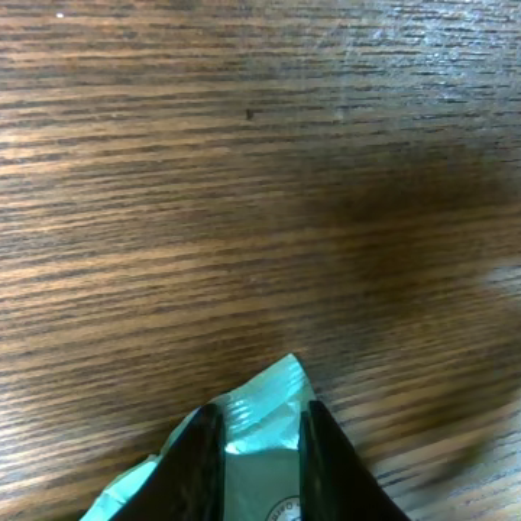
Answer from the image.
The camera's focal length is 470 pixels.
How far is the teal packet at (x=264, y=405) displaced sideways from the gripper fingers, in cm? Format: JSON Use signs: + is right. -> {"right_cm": 0.1}
